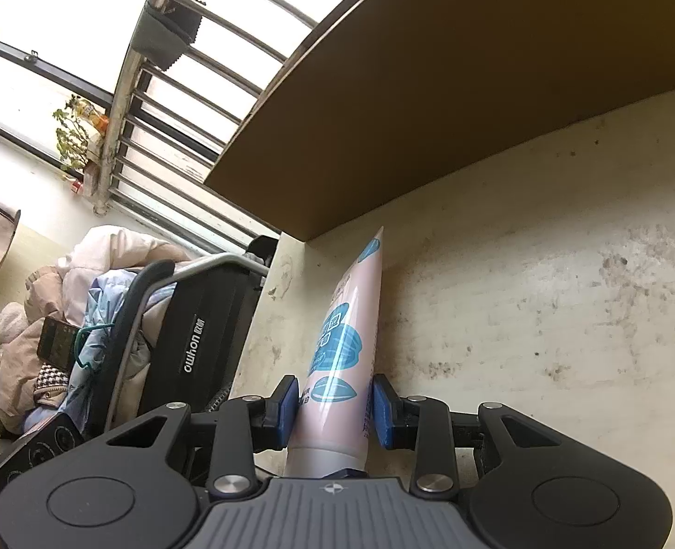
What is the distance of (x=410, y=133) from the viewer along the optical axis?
7.48 inches

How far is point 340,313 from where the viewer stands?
159 mm

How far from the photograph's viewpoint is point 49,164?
46.83 inches

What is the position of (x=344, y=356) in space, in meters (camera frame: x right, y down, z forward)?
(0.003, 0.033, 0.136)

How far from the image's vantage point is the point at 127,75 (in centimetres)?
72.7

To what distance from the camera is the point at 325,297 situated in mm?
254

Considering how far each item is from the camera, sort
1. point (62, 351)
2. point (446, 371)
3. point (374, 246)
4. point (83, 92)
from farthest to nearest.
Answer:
point (83, 92) > point (62, 351) > point (374, 246) > point (446, 371)

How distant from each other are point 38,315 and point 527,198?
2.358 ft

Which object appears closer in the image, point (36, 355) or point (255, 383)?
point (255, 383)

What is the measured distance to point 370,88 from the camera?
6.63 inches

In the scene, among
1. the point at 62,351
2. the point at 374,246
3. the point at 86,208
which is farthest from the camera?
the point at 86,208

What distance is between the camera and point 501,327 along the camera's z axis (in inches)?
5.27

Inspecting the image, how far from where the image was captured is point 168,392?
44.0cm

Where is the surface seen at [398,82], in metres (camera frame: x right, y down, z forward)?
(0.032, -0.101, 0.160)

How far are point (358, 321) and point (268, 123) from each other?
0.14 m

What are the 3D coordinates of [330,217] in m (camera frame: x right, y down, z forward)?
(-0.006, -0.048, 0.285)

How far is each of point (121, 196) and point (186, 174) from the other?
0.46 m

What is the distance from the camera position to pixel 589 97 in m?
0.12

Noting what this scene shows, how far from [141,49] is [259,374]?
868mm

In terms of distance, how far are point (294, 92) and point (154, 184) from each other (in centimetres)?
125.4

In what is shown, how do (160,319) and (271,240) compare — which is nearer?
(160,319)

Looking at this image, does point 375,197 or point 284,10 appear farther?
point 284,10

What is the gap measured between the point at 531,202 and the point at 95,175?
4.900 feet
